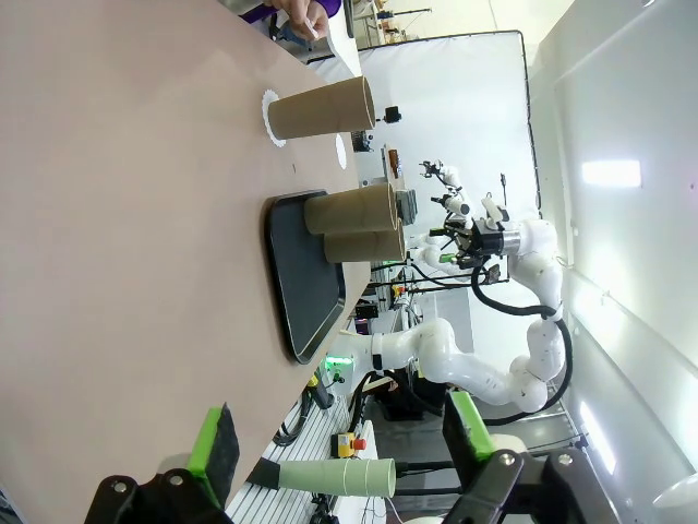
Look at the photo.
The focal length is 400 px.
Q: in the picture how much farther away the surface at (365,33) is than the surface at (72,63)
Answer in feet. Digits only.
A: 11
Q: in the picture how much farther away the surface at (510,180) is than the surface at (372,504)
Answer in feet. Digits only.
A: 7
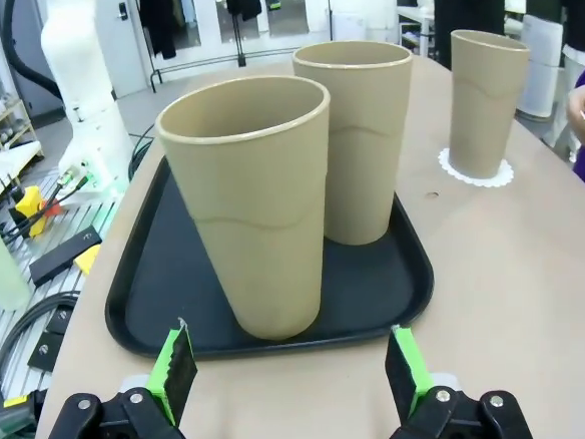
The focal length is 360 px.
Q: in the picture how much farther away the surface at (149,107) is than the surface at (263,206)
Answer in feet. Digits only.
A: 10
